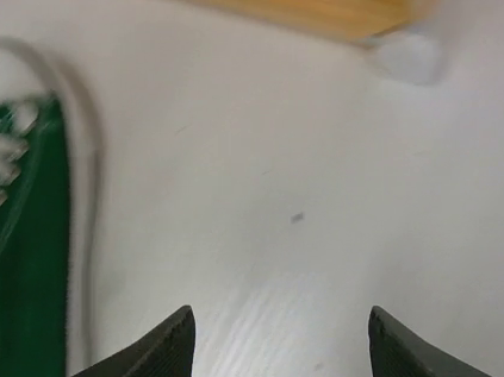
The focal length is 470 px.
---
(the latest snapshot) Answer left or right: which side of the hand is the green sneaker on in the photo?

left

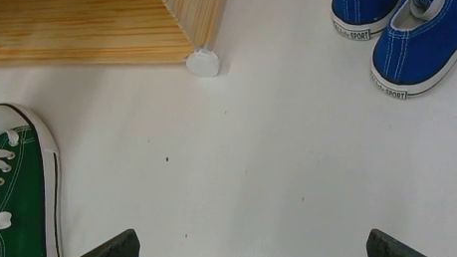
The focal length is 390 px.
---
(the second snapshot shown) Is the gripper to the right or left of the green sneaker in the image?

right

